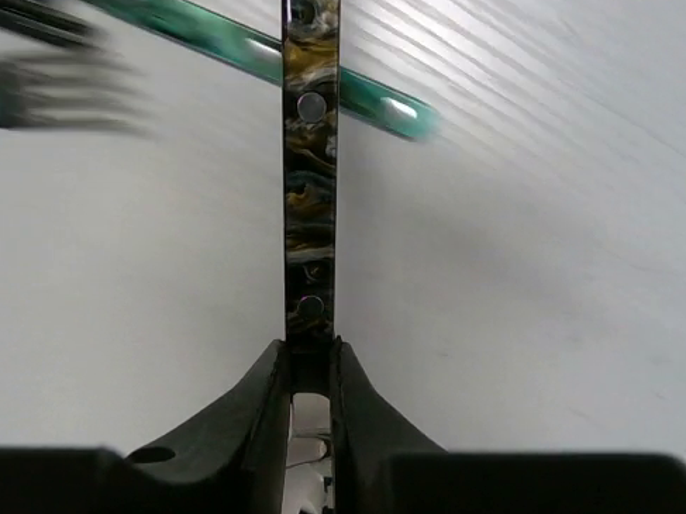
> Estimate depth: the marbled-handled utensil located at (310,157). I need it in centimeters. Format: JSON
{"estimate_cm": 12.6}
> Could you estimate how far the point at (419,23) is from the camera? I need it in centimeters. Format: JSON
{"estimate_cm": 17.6}
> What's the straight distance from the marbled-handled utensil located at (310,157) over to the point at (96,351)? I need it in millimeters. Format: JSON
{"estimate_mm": 137}
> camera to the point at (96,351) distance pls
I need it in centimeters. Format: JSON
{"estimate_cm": 21.2}
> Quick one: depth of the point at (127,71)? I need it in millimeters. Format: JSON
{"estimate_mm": 184}
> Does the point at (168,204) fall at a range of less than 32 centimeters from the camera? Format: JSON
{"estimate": true}
